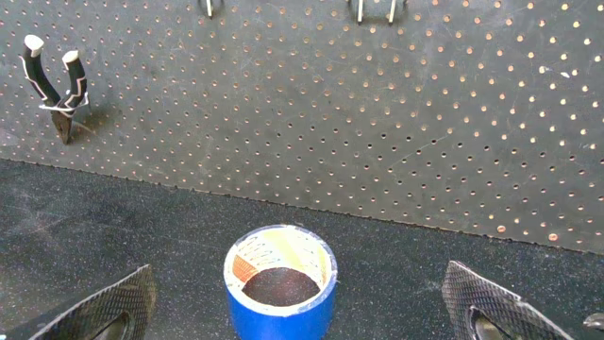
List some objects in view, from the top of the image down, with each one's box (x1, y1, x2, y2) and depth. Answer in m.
- black-handled pliers: [22, 35, 89, 144]; 0.371 m
- blue tape roll: [224, 225, 337, 340]; 0.278 m

